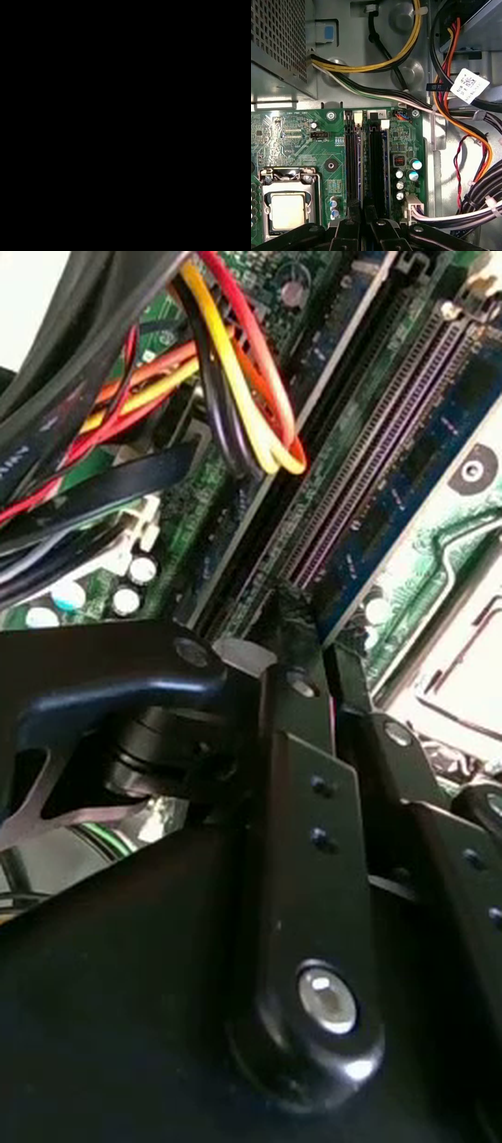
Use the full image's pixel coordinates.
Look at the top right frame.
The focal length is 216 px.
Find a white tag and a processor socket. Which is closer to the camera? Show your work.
White tag: pixel (469, 85), depth ≈ 10.3 cm
Processor socket: pixel (288, 207), depth ≈ 18.2 cm
Comparison: 10.3 < 18.2
Answer: white tag
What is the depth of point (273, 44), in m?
0.10
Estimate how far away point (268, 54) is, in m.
0.09
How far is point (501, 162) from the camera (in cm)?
12.7
